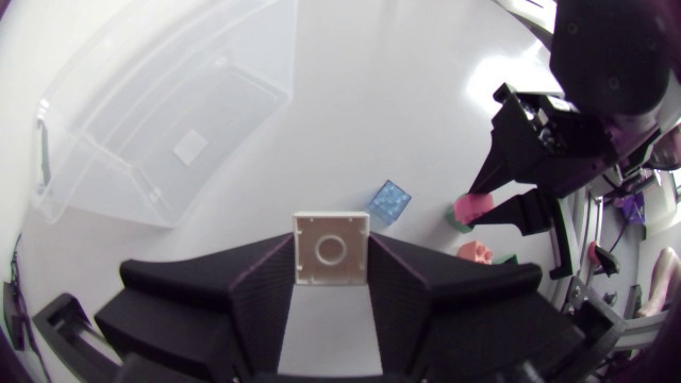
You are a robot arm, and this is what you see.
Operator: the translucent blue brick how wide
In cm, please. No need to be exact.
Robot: About 3 cm.
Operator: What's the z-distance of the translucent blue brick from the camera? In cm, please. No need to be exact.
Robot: About 23 cm.
